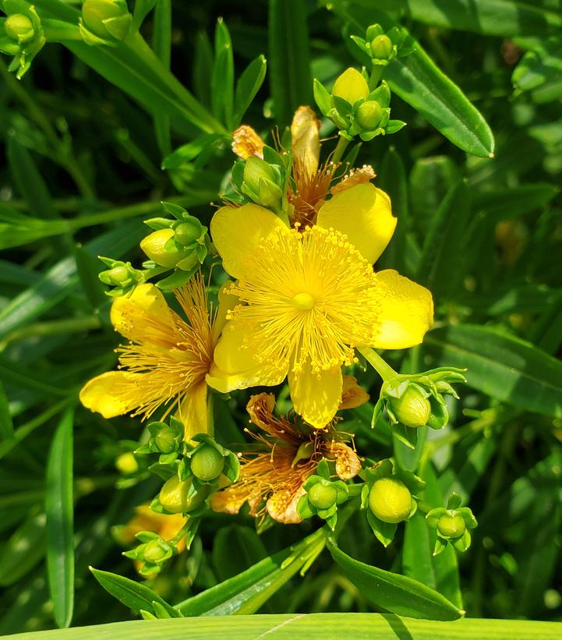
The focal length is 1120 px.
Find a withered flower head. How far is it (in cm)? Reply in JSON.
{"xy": [281, 464], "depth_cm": 14.4}
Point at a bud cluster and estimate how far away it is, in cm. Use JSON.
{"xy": [417, 401], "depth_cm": 12.5}
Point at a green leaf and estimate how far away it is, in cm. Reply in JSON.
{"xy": [61, 521], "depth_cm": 16.1}
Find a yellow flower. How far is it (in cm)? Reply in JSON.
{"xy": [312, 298], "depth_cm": 14.3}
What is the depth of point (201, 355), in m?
0.14
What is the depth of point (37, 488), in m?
0.19
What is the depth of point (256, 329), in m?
0.14
